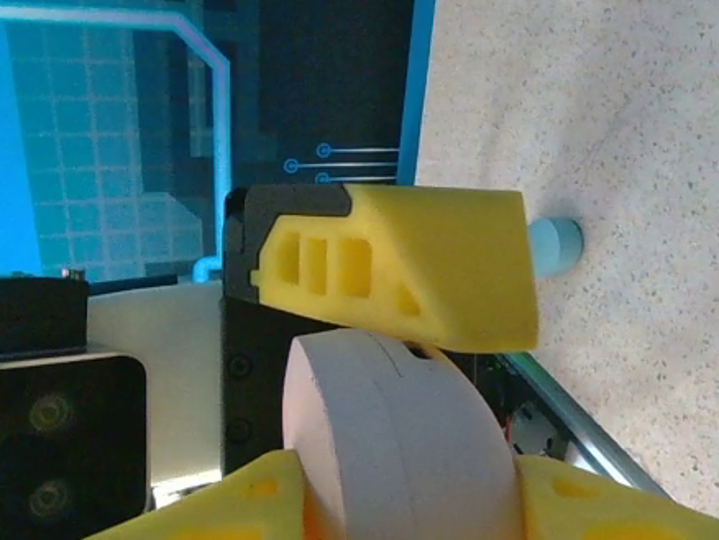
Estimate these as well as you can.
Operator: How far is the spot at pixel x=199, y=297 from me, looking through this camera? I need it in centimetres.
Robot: 17.6
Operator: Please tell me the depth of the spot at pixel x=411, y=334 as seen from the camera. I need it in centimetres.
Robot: 10.1
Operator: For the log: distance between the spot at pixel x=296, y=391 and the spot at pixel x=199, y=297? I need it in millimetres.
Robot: 85
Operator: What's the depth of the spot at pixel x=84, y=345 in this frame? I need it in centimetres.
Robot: 15.3
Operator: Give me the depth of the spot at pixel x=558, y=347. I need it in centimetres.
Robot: 50.2
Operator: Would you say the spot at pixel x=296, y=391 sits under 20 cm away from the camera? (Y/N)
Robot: Y
